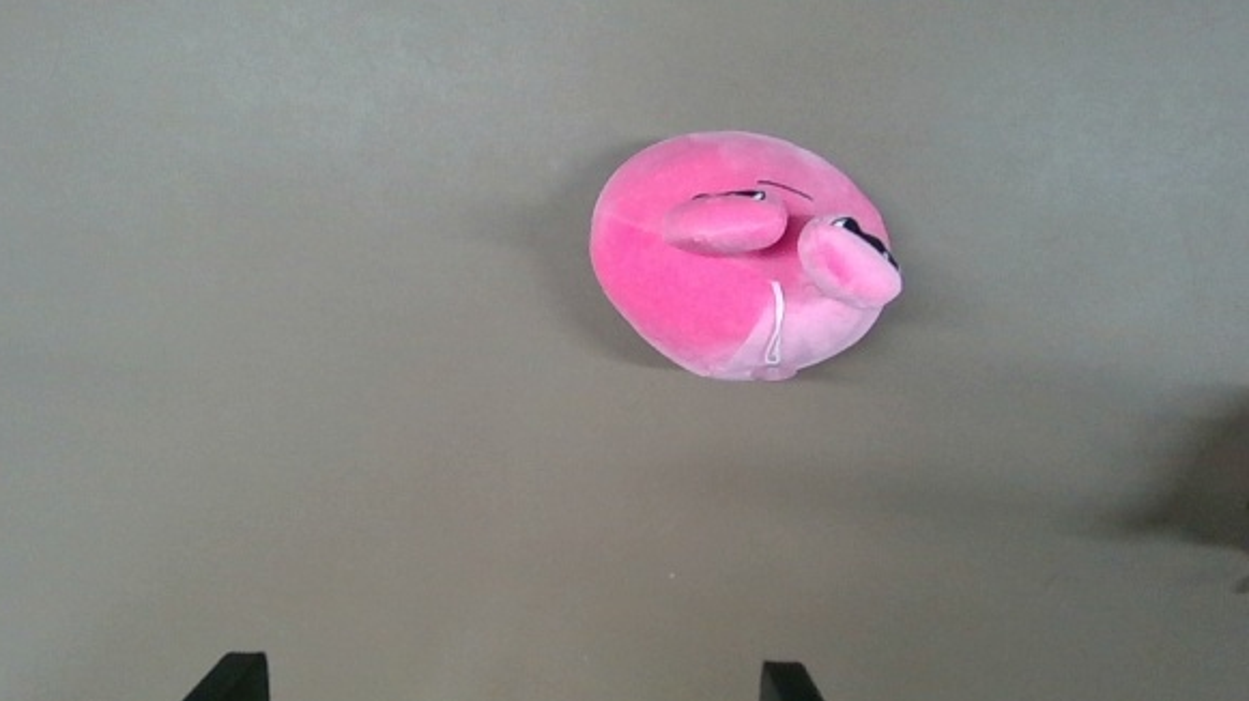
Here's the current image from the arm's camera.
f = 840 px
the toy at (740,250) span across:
6.8 inches
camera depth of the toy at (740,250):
16.5 inches
